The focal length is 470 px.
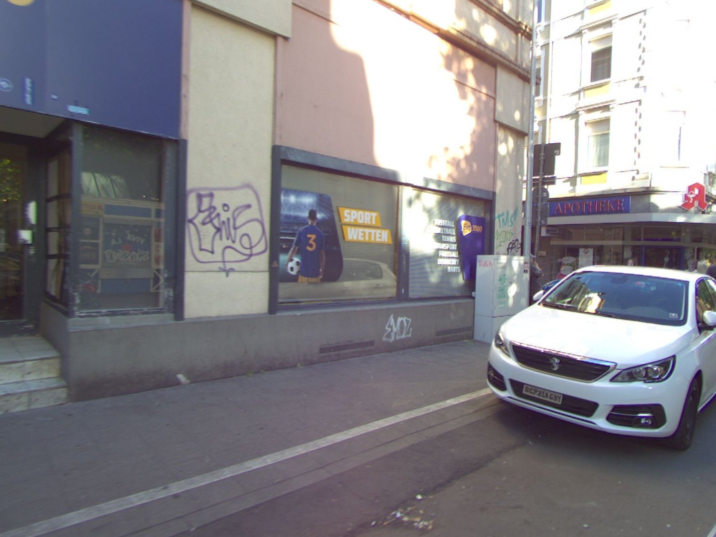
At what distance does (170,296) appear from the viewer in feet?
16.2

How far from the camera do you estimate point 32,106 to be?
406 centimetres

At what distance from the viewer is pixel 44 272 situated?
5334 millimetres

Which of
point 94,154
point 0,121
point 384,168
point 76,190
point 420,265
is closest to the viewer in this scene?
point 76,190

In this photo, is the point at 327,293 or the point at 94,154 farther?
the point at 327,293

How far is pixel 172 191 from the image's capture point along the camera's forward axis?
16.0 feet

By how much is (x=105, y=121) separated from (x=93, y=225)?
0.97 metres

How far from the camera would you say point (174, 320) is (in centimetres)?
488

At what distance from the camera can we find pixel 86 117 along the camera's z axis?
4.32 meters

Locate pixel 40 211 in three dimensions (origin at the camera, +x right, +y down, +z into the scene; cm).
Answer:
(-349, -61, 530)

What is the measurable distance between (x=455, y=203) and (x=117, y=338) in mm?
5639

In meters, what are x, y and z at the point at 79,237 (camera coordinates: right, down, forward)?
(-2.53, -0.27, 4.38)

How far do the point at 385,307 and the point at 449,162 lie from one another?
270 cm

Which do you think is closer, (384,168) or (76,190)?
(76,190)

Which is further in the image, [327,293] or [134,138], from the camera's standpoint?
[327,293]

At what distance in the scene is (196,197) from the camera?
510 centimetres

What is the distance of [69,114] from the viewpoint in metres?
4.26

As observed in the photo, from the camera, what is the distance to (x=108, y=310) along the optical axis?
14.9 feet

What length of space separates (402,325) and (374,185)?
6.67 ft

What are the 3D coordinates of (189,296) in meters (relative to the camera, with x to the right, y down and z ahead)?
(-1.78, 0.28, 5.07)

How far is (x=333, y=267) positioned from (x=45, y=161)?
11.4 feet

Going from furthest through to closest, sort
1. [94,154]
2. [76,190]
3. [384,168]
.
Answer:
[384,168], [94,154], [76,190]

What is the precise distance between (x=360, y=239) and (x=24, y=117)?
4.08 metres
